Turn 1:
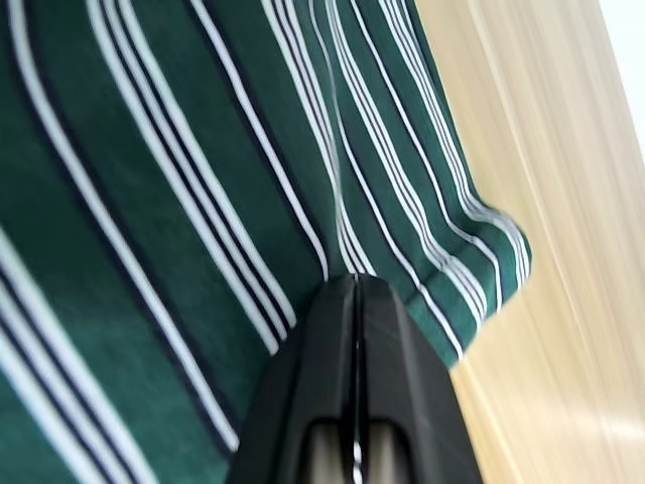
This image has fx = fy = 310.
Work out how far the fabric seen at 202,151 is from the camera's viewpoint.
8.4 centimetres

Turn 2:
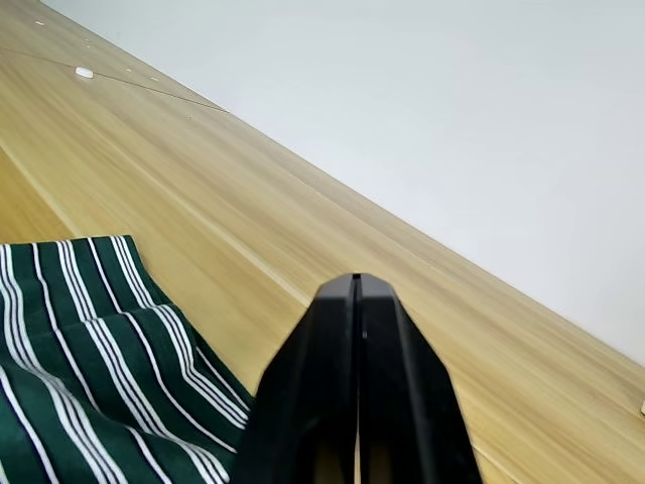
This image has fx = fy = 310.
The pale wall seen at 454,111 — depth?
55.0 centimetres

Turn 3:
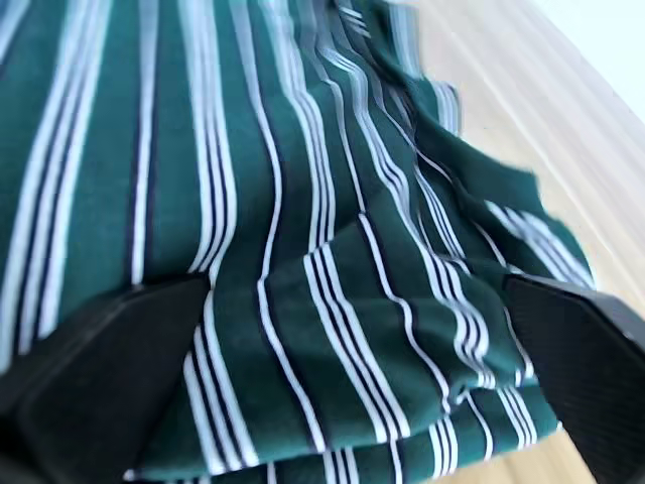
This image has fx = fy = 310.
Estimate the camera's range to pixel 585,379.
6.2 centimetres

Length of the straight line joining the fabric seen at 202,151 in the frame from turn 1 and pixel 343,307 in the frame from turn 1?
5.7 centimetres

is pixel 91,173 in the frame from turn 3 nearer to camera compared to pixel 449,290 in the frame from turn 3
Yes

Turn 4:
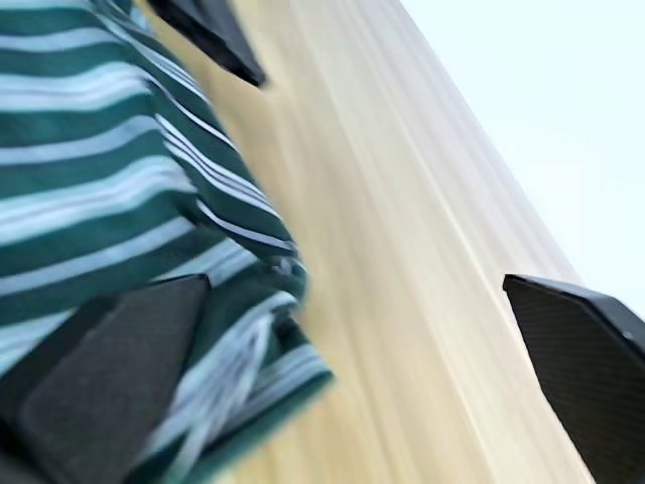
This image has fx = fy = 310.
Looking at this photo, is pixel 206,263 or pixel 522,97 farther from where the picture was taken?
Pixel 522,97

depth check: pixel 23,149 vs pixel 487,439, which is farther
Pixel 487,439

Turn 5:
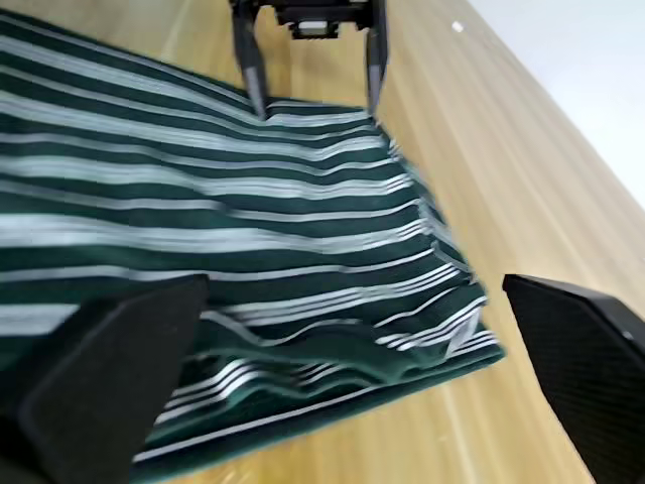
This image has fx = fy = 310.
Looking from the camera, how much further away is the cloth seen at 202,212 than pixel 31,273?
4.7 centimetres

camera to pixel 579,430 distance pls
6.1 centimetres

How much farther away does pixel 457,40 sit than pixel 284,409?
41.9 centimetres

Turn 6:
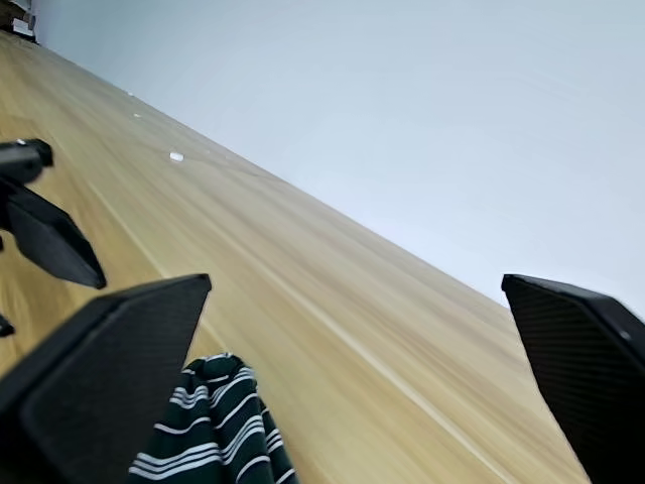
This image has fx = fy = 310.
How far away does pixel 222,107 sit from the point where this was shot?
87.8 centimetres

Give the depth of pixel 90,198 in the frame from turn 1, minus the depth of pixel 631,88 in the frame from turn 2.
-37.4 centimetres

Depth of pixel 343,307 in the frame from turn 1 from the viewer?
8.1 centimetres

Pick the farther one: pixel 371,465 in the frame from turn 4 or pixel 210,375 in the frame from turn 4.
Pixel 371,465 in the frame from turn 4

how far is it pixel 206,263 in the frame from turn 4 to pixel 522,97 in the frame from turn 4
67.6 centimetres

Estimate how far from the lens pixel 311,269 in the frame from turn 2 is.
35.8 centimetres

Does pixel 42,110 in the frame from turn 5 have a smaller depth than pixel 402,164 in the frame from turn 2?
Yes

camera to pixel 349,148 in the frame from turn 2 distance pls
64.5 centimetres

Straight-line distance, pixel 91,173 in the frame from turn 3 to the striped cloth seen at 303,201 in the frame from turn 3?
6.0 centimetres

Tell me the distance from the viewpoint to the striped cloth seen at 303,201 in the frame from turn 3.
10.5 centimetres

